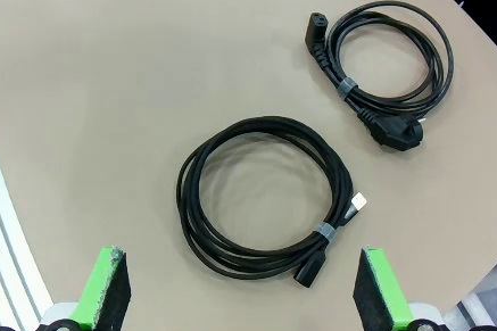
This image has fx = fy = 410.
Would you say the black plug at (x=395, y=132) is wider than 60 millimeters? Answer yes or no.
No.
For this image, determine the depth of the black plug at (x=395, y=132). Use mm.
Approximately 370 millimeters.
